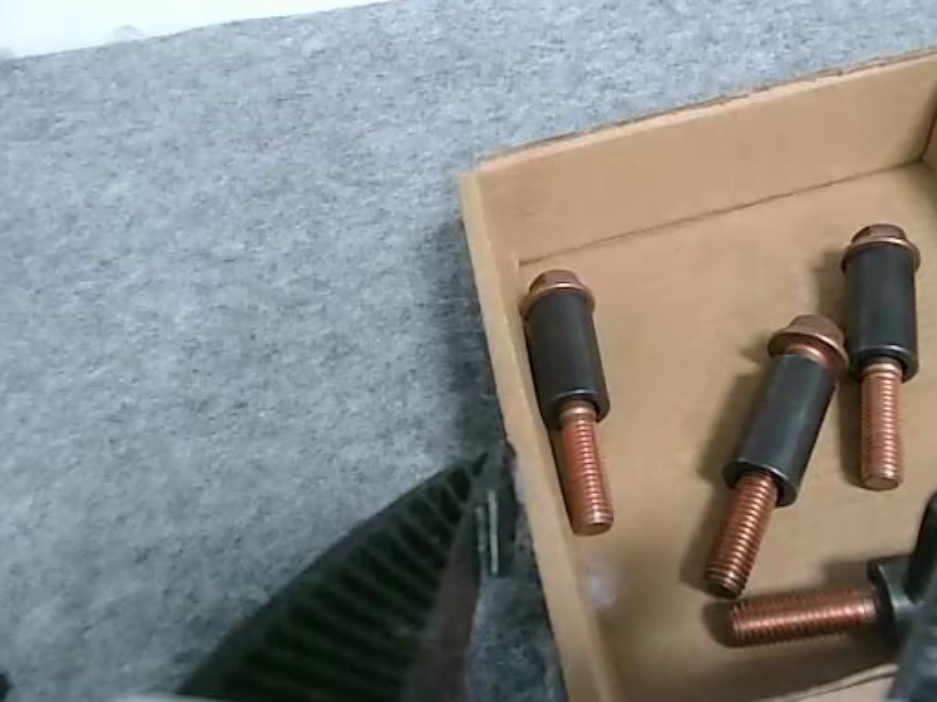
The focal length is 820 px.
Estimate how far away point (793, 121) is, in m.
0.244
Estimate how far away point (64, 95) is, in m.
0.367
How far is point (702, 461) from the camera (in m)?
0.206
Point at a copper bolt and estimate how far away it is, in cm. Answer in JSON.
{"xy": [764, 620], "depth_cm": 17.0}
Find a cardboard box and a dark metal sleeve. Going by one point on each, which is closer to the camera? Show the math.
Cardboard box: at (707, 218), depth ≈ 26.2 cm
Dark metal sleeve: at (793, 401), depth ≈ 19.6 cm
Comparison: 19.6 < 26.2
Answer: dark metal sleeve
